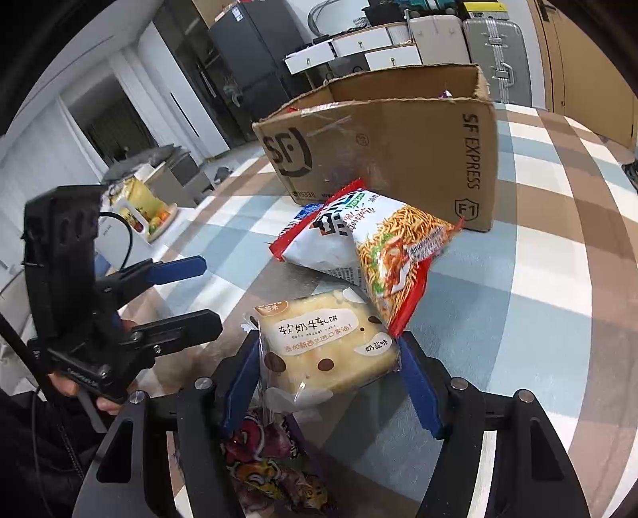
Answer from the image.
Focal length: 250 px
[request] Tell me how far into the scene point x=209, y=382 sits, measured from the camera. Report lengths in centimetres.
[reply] 7.2cm
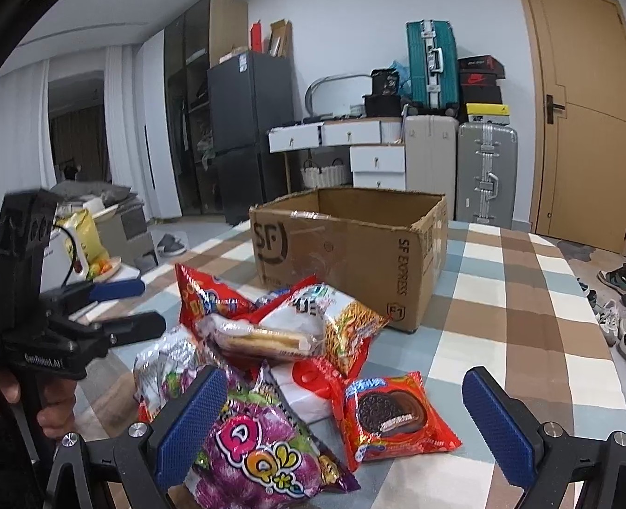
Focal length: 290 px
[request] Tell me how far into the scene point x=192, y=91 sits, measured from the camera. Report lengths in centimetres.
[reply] 265.0cm
